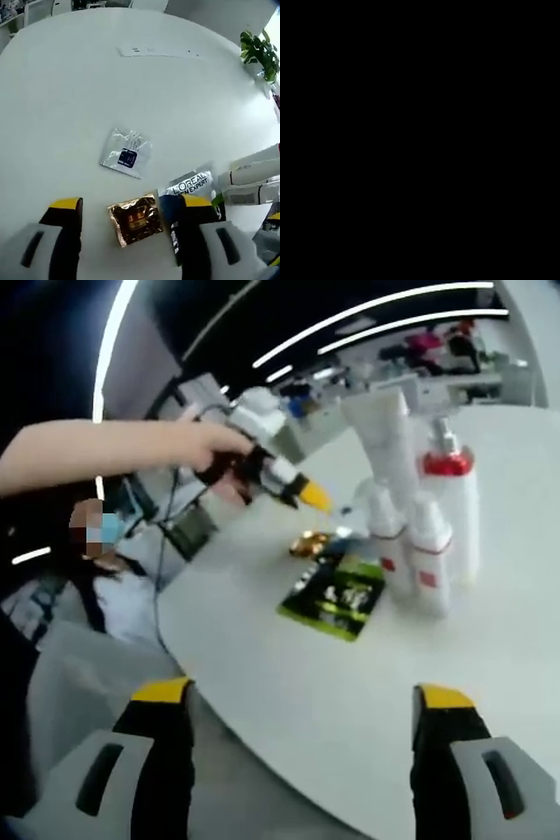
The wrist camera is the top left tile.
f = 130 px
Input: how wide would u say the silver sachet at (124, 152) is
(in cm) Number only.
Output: 6.3
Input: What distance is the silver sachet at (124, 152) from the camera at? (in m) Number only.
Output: 0.178
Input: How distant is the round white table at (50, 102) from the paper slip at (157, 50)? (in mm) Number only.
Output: 292
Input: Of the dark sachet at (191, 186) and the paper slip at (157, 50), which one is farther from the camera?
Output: paper slip
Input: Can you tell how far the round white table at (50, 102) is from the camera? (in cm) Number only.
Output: 19.3
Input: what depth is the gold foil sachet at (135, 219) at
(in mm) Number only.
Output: 147
